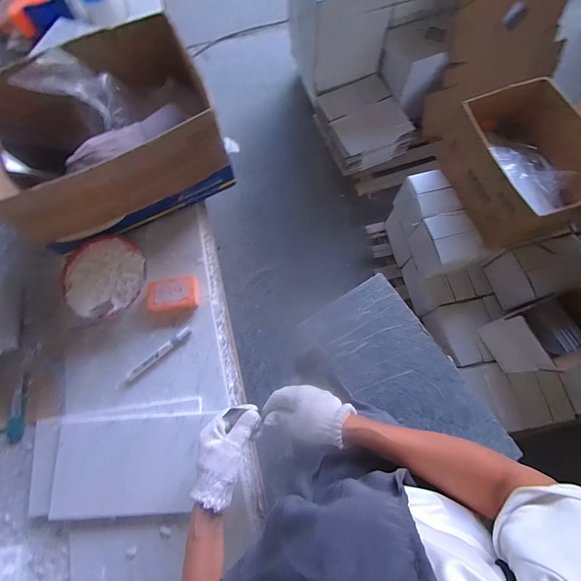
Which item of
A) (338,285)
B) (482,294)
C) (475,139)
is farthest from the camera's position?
(338,285)

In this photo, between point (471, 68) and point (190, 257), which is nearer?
point (190, 257)

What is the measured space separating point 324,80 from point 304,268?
89.3 cm

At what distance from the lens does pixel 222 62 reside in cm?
189.9

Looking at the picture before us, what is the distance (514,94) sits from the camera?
39.09 inches

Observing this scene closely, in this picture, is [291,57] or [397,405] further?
[291,57]

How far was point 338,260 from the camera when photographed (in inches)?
57.87

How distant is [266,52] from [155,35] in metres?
1.551

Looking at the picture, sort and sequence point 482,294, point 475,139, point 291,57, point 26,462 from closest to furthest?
point 26,462 → point 475,139 → point 482,294 → point 291,57

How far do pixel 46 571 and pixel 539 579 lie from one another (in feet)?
2.413

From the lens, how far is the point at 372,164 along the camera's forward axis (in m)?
1.484

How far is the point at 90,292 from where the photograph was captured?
59.3 centimetres

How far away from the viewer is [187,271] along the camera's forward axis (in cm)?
65.0

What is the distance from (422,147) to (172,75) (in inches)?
52.57

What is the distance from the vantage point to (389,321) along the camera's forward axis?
76.9 centimetres

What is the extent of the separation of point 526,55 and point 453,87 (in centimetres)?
29.9

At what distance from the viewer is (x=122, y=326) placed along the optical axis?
621 millimetres

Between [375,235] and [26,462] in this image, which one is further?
[375,235]

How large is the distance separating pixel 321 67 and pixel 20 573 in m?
1.844

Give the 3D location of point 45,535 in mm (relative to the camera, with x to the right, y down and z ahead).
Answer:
(-432, 431, 544)

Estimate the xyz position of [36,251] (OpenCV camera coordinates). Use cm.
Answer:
(-53.5, -8.2, 65.1)

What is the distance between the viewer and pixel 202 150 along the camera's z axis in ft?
1.894

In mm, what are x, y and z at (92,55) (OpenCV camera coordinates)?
(-376, -447, 587)
